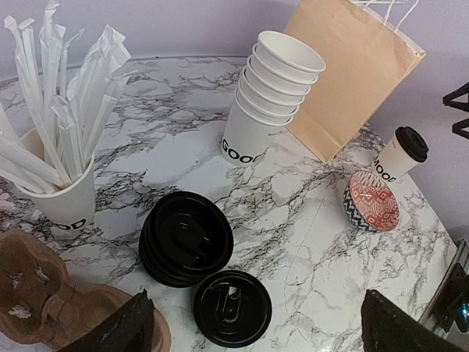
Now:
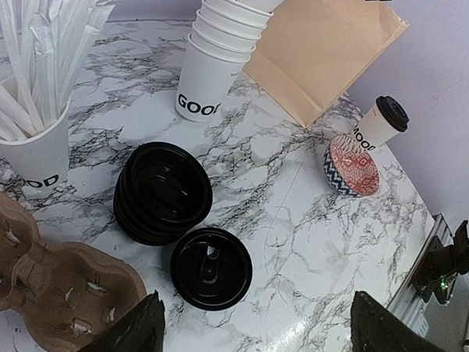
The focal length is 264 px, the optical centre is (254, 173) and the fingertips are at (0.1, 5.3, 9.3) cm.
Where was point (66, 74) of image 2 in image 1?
[89, 136]
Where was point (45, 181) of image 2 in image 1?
[73, 225]
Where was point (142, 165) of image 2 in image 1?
[165, 214]
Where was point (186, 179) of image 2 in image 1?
[208, 225]
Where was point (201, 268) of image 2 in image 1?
[223, 307]
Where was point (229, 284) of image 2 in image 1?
[249, 322]
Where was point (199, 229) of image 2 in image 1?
[221, 271]
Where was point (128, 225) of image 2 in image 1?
[152, 270]
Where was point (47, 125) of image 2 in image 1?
[74, 178]
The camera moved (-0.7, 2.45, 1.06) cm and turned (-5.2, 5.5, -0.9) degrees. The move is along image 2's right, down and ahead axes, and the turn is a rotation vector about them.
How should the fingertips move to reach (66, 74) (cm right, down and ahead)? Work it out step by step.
Same point in image 1: (89, 136)
Lens distortion: too large to triangulate
Depth ≈ 14.3 cm
Right of the camera ≈ -13.1 cm
Down from the camera ≈ -6.9 cm
Offset = (right, down, depth) − fingertips = (-13.1, -6.9, 14.3) − (0.1, 5.3, 9.3) = (-13.2, -12.2, 5.0) cm
Between the fingers? no
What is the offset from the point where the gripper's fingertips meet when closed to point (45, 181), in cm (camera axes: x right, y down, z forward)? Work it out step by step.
Same point in image 1: (73, 225)
Lens distortion: too large to triangulate
Depth ≈ 21.3 cm
Right of the camera ≈ -21.6 cm
Down from the camera ≈ 0.9 cm
Offset = (right, down, depth) − fingertips = (-21.6, 0.9, 21.3) − (0.1, 5.3, 9.3) = (-21.7, -4.4, 12.0) cm
Between the fingers? no
